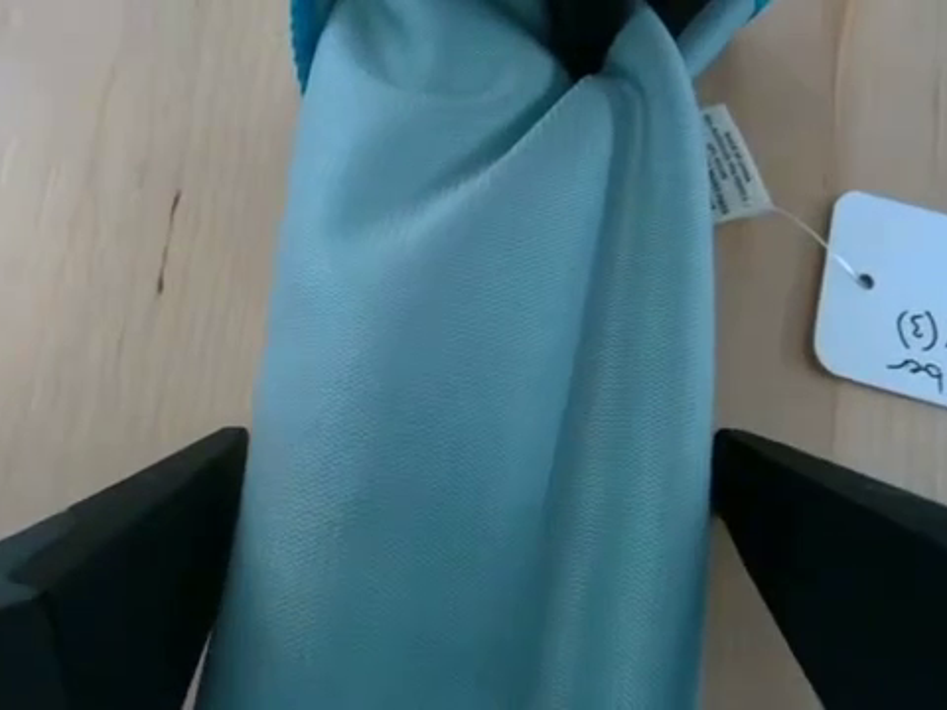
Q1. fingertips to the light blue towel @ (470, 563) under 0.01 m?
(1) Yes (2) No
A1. (2) No

